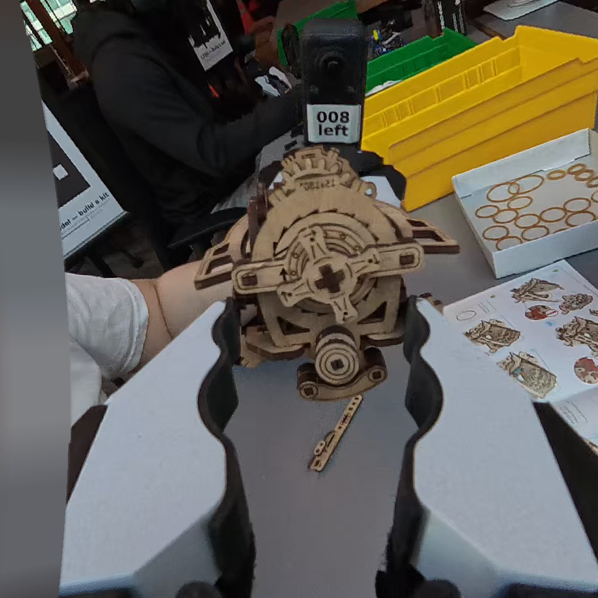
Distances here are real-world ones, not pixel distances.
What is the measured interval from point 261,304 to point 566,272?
1.340 feet

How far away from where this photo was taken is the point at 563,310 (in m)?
0.399

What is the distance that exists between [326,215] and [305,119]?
0.859 feet

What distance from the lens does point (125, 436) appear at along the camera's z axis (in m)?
0.084

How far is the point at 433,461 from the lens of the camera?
7.6cm

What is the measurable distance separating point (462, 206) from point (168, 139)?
0.817m

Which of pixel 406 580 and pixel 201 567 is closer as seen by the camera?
pixel 201 567

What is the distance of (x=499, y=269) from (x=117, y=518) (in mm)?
469

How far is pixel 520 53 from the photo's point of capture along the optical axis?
737 millimetres

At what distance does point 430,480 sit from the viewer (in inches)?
2.85

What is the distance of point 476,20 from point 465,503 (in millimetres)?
1450

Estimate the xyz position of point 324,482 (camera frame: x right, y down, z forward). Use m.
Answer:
(0.022, 0.155, 0.380)

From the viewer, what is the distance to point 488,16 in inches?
48.70

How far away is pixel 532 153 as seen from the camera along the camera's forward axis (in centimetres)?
58.1

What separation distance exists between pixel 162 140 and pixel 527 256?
94.2 cm

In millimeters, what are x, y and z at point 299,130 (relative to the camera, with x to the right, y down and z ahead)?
(5, -391, 1138)

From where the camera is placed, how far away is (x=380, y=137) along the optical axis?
2.529 feet

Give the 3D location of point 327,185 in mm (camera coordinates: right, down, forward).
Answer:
(8, -29, 126)

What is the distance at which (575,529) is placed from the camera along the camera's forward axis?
0.063 m
